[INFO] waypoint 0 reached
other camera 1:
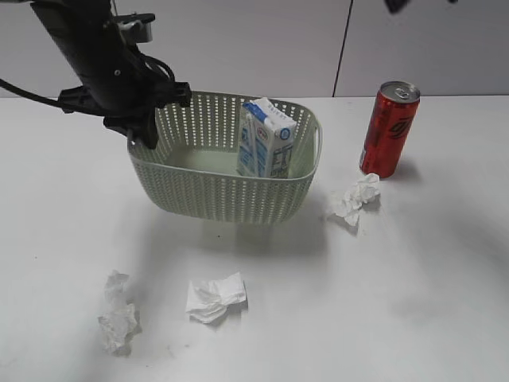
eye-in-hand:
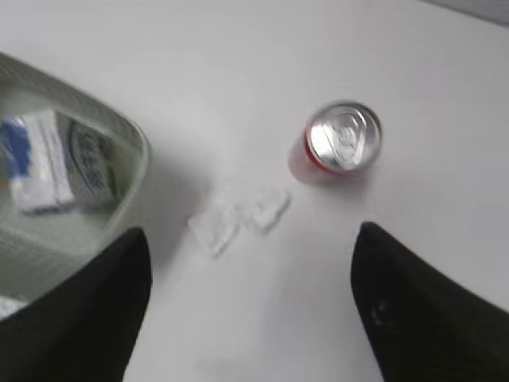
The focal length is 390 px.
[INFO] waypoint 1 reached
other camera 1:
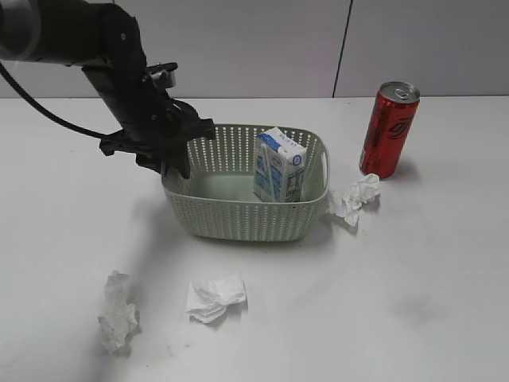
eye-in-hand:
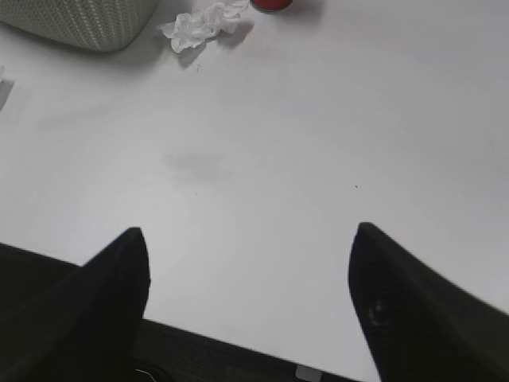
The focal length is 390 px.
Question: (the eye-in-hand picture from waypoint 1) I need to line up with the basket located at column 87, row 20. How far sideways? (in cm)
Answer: Left: 13.9 cm

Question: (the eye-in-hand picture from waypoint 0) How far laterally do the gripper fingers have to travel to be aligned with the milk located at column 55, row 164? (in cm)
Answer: Left: 14.7 cm

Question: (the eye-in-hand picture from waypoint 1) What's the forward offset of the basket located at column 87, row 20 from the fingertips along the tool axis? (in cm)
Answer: Roughly 27.6 cm

